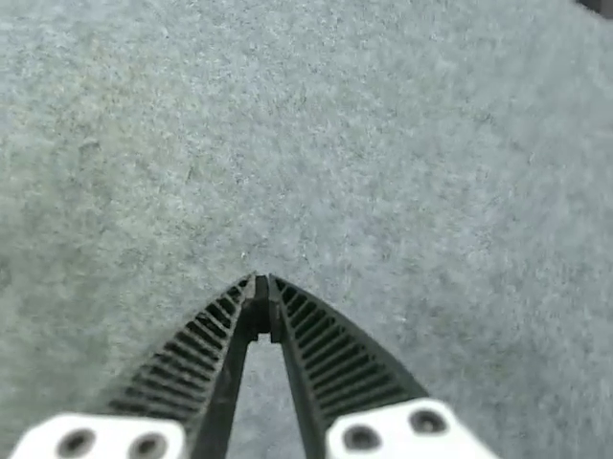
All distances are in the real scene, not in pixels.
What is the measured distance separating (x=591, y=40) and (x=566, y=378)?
264 millimetres

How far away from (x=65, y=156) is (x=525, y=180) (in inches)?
12.41

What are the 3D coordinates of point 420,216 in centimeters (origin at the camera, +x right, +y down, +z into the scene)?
(8.2, -0.5, 29.6)

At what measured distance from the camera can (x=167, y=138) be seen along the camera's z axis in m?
0.299

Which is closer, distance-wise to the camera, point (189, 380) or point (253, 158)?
point (189, 380)

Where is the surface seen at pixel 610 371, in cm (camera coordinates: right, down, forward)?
(19.5, 9.3, 27.3)

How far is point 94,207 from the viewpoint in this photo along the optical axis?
281 millimetres

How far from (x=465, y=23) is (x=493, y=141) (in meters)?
0.104

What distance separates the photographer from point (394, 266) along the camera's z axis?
0.284 metres

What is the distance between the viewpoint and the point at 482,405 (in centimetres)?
26.1

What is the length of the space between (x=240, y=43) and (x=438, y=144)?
0.165 metres

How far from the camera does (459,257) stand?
0.289 m

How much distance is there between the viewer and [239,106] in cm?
31.2

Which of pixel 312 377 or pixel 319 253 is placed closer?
pixel 312 377

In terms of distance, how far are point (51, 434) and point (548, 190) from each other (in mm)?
324

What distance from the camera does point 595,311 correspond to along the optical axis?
0.934ft

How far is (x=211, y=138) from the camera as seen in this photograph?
0.302 metres

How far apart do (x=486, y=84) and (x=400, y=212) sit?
0.126m

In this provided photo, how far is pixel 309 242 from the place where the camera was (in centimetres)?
28.3

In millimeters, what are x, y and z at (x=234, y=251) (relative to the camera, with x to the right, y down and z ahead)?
(-43, 17, 278)

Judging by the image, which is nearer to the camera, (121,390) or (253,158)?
(121,390)
